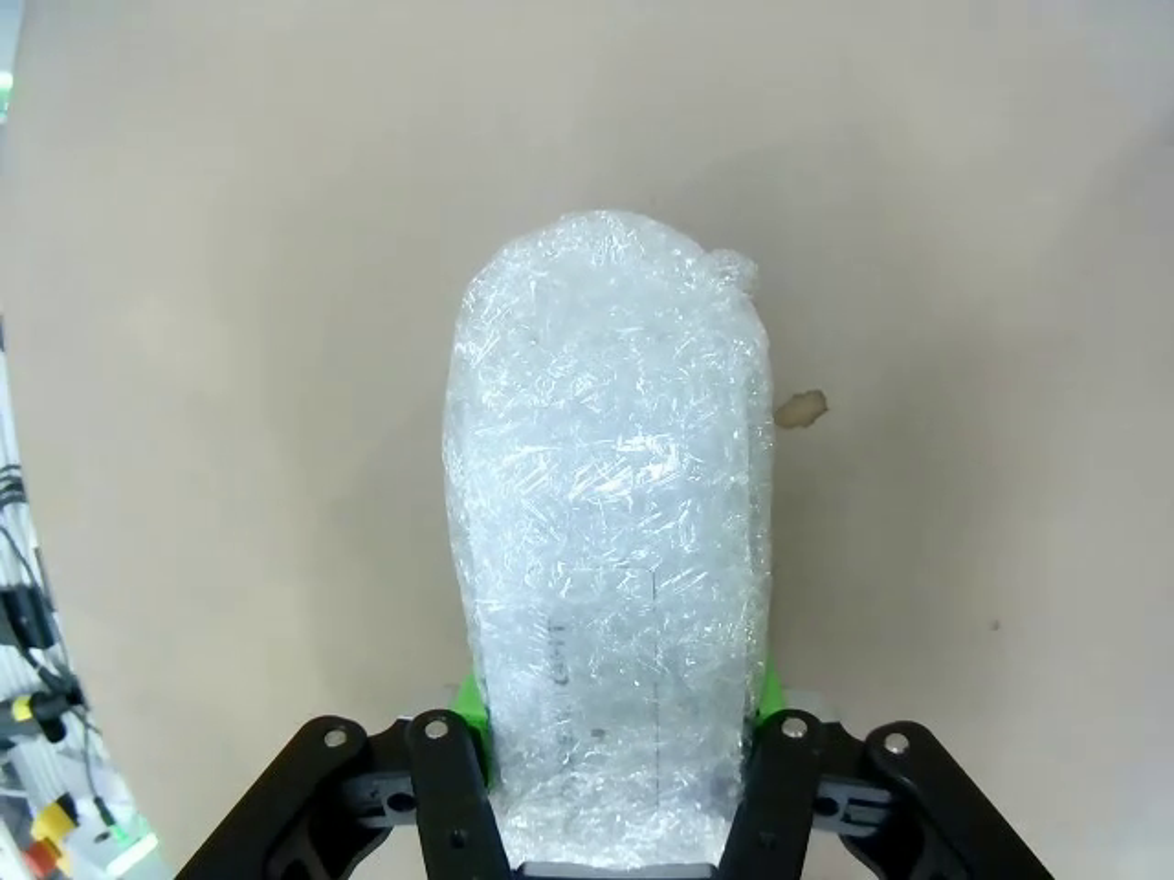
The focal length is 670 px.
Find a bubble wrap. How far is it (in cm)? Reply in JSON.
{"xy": [609, 429], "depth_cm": 9.7}
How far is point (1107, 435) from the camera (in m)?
0.165
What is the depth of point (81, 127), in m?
0.214
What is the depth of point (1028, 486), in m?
0.173
